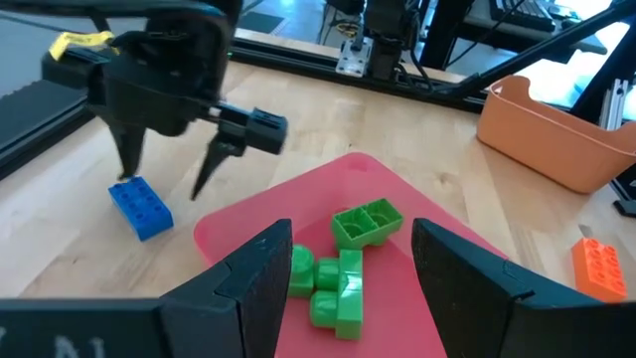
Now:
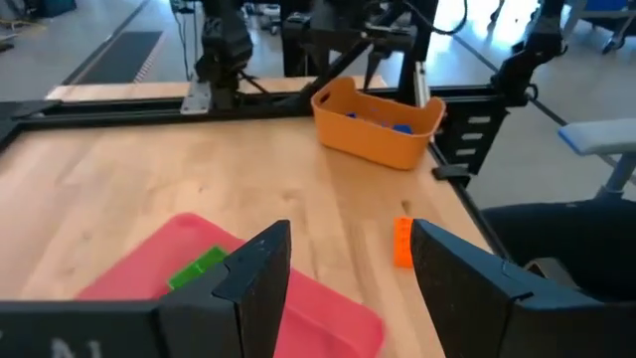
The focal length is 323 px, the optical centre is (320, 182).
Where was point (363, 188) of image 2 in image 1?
[529, 196]
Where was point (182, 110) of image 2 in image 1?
[337, 69]
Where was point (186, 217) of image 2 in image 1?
[360, 159]
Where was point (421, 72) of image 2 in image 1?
[619, 92]
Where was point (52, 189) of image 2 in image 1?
hidden
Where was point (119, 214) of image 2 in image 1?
hidden
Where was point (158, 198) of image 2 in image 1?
[308, 140]
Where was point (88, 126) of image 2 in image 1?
[245, 61]
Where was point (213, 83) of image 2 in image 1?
[377, 48]
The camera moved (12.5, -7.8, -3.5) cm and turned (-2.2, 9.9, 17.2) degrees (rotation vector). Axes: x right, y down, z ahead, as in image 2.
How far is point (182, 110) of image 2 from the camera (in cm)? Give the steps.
Same point in image 1: (337, 69)
Lens distortion: small
With the camera's turn undone = (337, 69) rotated by (2.2, -9.9, -17.2) degrees = (244, 62)
Parallax in x = 244 - 182 = 62 px
Pixels from centre = 244 - 320 = -76 px
Depth = (focal length * move right - pixels from centre * move ahead) / parallax = (323 * 12.5 - (-76) * (-3.5)) / 62 = (4037.5 - 266) / 62 = 3771.5 / 62 = 60.8 cm
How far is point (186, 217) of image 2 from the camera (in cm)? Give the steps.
Same point in image 1: (360, 159)
Lens distortion: small
With the camera's turn undone = (360, 159) rotated by (2.2, -9.9, -17.2) degrees = (294, 144)
Parallax in x = 294 - 186 = 108 px
Pixels from centre = 294 - 320 = -26 px
Depth = (focal length * move right - pixels from centre * move ahead) / parallax = (323 * 12.5 - (-26) * (-3.5)) / 108 = (4037.5 - 91) / 108 = 3946.5 / 108 = 36.5 cm
